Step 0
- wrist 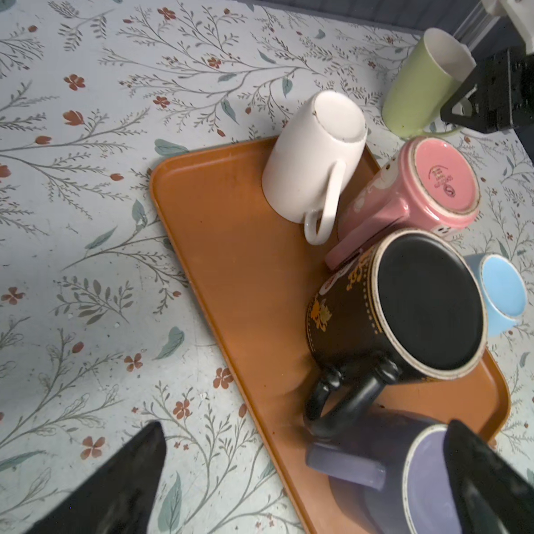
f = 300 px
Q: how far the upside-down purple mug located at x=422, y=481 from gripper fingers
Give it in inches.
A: 5.6
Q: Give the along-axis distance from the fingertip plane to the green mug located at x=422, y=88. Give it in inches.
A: 14.3
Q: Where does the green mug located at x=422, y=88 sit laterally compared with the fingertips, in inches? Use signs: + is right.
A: 6.0
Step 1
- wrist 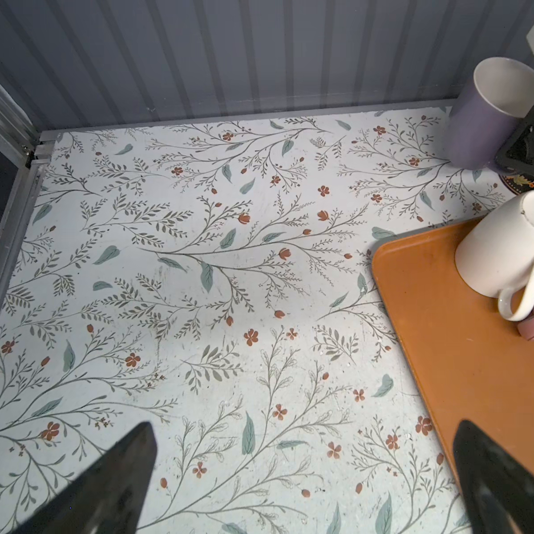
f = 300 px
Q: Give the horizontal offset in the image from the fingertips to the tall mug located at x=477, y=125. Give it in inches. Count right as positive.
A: 7.9
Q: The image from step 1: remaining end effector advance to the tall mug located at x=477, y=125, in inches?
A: 12.1
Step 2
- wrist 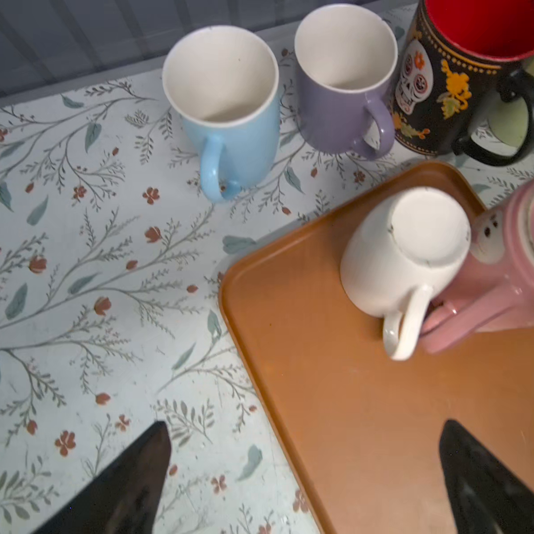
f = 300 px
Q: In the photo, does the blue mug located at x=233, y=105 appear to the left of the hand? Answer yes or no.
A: yes
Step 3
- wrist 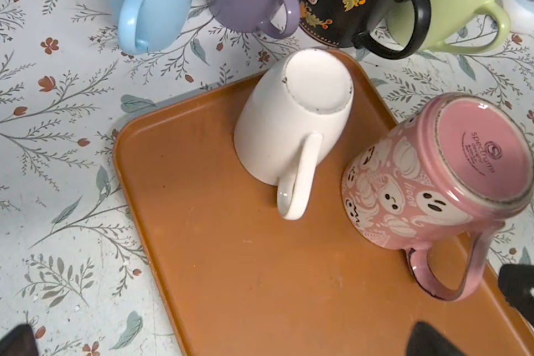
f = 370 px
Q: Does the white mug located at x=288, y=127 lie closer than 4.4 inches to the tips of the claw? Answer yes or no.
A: no
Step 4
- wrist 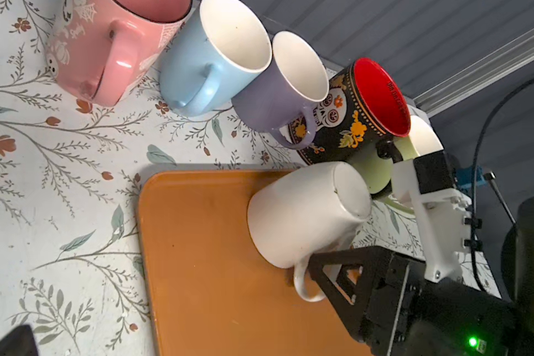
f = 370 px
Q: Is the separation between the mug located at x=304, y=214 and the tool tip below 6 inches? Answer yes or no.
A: no
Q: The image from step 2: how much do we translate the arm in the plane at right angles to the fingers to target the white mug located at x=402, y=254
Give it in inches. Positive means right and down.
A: 2.5, -0.5
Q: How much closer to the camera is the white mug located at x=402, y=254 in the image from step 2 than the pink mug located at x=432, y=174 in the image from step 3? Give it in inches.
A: 2.2
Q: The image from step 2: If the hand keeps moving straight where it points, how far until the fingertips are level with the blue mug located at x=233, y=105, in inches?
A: 9.7
